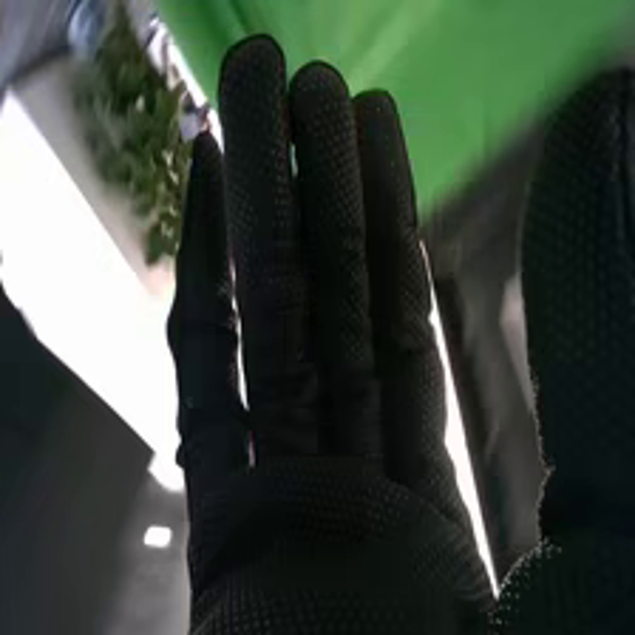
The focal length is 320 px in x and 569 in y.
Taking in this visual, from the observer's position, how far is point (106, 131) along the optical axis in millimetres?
1945

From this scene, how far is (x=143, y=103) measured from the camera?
2089 mm

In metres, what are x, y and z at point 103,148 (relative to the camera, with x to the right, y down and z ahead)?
(-1.333, -0.576, 1.949)

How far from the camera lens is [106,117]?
1932mm

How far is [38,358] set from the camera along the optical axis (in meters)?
0.546

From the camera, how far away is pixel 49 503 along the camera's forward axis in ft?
1.676

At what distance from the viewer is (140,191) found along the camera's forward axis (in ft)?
7.039

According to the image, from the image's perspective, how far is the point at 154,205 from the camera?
2235 millimetres

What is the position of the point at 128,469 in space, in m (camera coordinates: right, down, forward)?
(-0.373, 0.169, 0.620)

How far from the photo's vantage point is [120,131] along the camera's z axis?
6.583 ft

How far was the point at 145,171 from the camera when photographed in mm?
2159

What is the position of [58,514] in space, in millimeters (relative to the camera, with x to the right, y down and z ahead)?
(-428, 183, 517)

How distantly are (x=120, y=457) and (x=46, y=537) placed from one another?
125 millimetres
